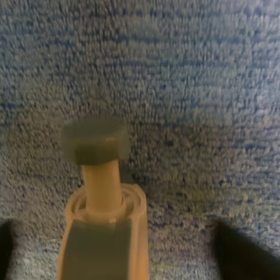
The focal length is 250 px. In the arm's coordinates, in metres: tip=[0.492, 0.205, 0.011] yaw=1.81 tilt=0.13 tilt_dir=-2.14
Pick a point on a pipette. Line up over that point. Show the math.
Pipette: at (100, 179)
Going straight down, the gripper lands at: (113, 208)
Offset right in the picture ≈ -0.002 m
Offset up in the picture ≈ 0.024 m
Picture right, in the arm's axes = (cos(yaw), sin(yaw)) = (cos(1.81), sin(1.81)) = (-0.237, 0.972)
Picture up, in the arm's axes = (-sin(yaw), cos(yaw)) = (-0.972, -0.237)
Move = offset right · picture right + offset up · picture up = -0.002 · (-0.237, 0.972) + 0.024 · (-0.972, -0.237) = (-0.023, -0.008) m
Goal = tip + move = (0.492, 0.205) + (-0.023, -0.008) = (0.469, 0.197) m
Length of the move = √((-0.023)² + (-0.008)²) = 0.024 m
Already lined up (within 0.02 m)? 0.024 ≥ 0.02, so no
